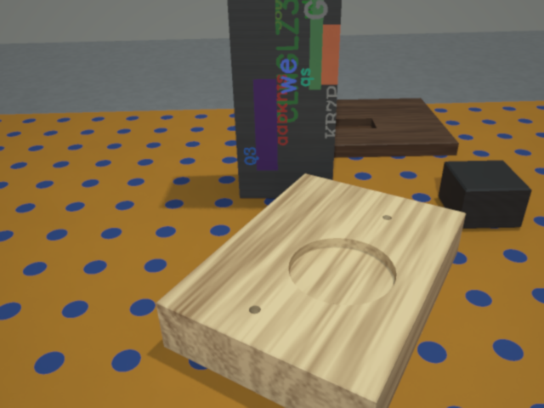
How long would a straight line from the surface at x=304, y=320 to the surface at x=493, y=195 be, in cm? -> 14.0
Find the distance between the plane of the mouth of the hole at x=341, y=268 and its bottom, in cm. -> 0.5
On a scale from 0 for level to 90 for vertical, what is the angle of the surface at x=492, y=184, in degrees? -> 0
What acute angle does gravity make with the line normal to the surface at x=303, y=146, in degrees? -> 90
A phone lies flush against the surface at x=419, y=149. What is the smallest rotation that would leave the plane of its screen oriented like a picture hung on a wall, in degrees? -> 0
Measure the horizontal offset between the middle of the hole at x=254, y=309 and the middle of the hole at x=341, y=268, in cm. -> 4.3
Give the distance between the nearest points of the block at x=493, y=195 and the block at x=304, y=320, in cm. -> 2.1
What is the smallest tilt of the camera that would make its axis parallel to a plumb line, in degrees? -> 59
